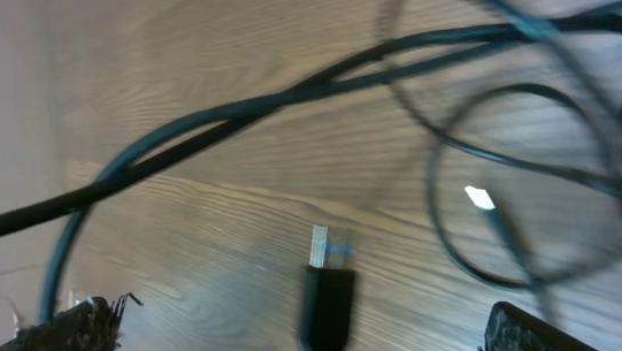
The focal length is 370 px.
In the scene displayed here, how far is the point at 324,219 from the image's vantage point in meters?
0.322

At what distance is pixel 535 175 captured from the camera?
0.216 meters

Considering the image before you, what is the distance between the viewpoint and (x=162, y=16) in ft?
1.518

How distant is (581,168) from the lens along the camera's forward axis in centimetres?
20.1

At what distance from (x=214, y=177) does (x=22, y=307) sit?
24.70 inches

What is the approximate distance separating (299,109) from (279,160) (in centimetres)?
5.3

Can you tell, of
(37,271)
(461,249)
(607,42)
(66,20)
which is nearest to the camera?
(607,42)

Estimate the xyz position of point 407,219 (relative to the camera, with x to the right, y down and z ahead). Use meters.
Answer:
(0.070, 0.032, 0.271)

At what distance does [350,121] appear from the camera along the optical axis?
11.64 inches

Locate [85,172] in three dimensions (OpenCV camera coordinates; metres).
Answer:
(-0.426, -0.007, 0.696)

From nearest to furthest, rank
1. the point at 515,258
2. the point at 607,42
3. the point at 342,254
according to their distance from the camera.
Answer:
the point at 607,42, the point at 515,258, the point at 342,254

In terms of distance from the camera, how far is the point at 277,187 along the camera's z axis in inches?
14.03

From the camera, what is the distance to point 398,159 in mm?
272

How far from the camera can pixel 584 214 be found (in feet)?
0.663

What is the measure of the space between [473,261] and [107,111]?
59.0cm

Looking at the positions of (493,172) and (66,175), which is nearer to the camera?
(493,172)

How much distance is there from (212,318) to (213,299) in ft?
0.086

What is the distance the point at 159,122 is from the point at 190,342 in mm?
300

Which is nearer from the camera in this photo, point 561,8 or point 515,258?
point 561,8

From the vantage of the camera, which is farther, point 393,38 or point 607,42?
point 393,38

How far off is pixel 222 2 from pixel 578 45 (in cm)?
31.8

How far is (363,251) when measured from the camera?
0.299 meters

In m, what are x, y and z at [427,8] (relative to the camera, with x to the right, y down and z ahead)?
(0.077, -0.110, 0.248)
